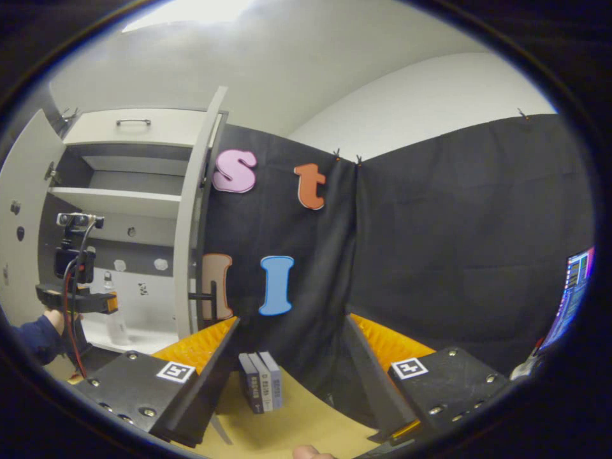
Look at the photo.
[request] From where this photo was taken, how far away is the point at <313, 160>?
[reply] 1.051 m
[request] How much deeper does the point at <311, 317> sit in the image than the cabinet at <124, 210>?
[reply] 0.440 m
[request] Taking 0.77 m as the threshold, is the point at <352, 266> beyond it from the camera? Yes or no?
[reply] yes
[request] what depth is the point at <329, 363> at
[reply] 0.933 m
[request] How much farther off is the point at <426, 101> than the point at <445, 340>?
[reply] 0.375 m
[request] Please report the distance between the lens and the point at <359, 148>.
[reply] 1.323 m
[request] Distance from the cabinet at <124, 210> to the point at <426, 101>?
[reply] 1.704 m
